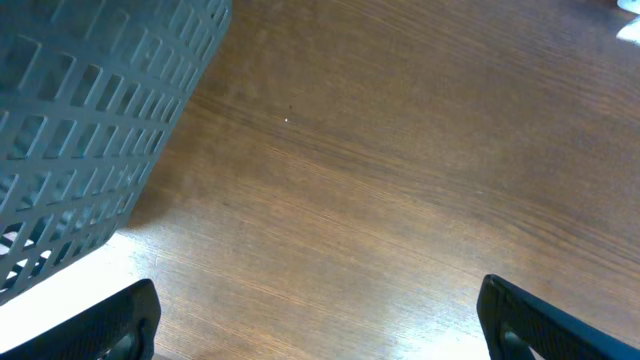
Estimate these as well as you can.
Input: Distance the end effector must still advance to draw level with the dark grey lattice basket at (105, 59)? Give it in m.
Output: approx. 0.141 meters
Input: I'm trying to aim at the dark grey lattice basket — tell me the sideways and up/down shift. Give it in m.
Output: 0.133 meters to the left and 0.052 meters up
